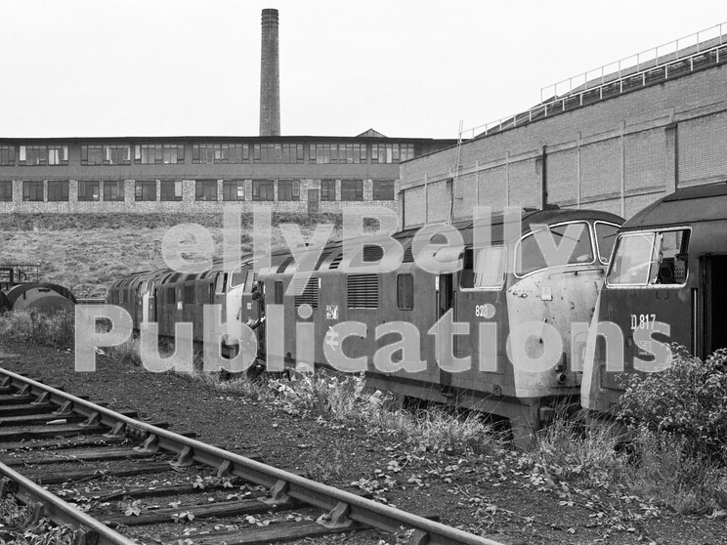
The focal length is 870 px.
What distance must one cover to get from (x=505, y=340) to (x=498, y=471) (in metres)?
2.63

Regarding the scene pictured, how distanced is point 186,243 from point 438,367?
58.9m

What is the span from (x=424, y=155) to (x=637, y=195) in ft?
66.6

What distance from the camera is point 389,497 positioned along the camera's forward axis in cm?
731

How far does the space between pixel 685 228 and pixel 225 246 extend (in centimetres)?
6177

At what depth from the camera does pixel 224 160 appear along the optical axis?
7270cm

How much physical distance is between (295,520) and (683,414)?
11.8ft

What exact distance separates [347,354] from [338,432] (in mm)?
4731

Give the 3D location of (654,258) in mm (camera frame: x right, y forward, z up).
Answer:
(3090, 9272, 151)

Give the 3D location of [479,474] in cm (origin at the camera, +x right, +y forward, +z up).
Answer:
(111, 832, -193)

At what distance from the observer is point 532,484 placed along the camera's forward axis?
7.91 m

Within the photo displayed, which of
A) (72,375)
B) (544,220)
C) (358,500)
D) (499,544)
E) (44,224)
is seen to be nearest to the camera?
(499,544)

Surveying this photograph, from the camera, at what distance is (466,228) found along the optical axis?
12.1 metres

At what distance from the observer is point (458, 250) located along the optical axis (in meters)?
11.9

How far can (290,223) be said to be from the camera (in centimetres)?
6991

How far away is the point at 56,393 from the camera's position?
1268 centimetres

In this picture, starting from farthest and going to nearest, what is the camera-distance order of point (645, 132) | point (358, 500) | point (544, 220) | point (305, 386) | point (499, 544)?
point (645, 132), point (305, 386), point (544, 220), point (358, 500), point (499, 544)

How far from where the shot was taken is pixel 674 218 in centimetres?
916

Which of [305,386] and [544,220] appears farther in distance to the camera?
[305,386]

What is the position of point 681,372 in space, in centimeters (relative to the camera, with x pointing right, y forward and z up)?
(291, 799, -92)

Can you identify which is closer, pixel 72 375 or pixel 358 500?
pixel 358 500

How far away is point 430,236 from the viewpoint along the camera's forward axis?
1283 centimetres

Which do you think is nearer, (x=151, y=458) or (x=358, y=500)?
(x=358, y=500)
